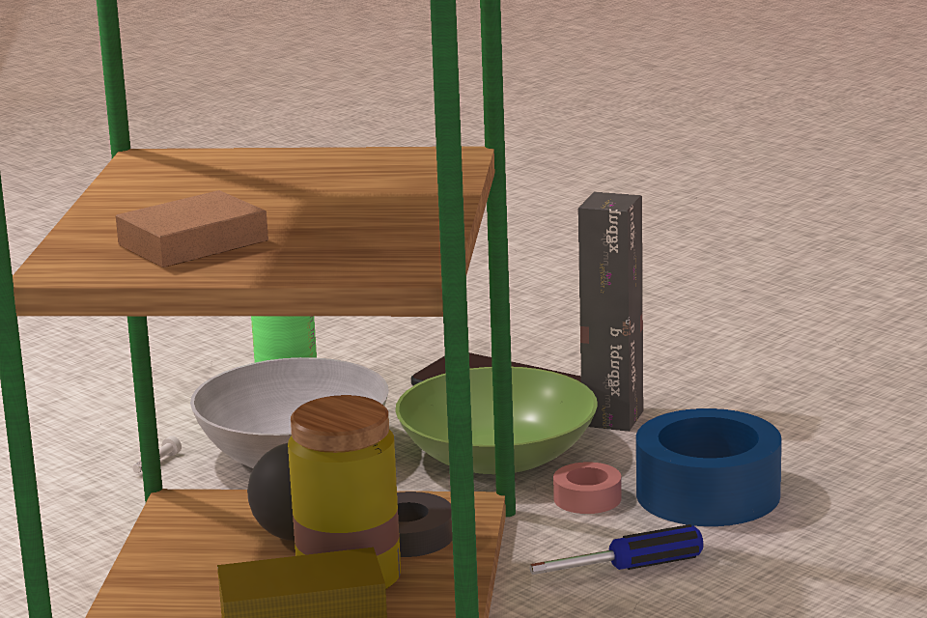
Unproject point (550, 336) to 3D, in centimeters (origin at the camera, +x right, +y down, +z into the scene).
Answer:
(8.0, 2.5, 195.9)

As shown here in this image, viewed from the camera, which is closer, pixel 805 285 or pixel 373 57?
pixel 805 285

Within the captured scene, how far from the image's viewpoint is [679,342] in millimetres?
1934

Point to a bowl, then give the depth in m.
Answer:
(273, 400), 1.780 m

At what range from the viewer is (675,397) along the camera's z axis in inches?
71.52

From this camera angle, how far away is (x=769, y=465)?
1.590 metres

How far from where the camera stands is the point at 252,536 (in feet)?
5.117

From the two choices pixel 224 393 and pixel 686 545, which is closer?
pixel 686 545

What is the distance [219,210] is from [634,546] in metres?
0.402

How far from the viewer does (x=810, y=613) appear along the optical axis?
4.788ft

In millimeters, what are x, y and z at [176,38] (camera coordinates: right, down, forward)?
(-419, -395, 3122)

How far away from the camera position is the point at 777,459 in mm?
1602

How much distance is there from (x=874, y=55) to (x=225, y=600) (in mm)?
1745

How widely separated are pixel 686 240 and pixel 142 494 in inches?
29.17

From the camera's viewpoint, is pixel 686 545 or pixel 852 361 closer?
pixel 686 545

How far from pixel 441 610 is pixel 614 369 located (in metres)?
0.359

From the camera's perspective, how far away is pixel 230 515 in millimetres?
1594

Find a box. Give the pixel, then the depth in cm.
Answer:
(191, 228), 130.4 cm

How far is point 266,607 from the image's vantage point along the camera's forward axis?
138.1cm
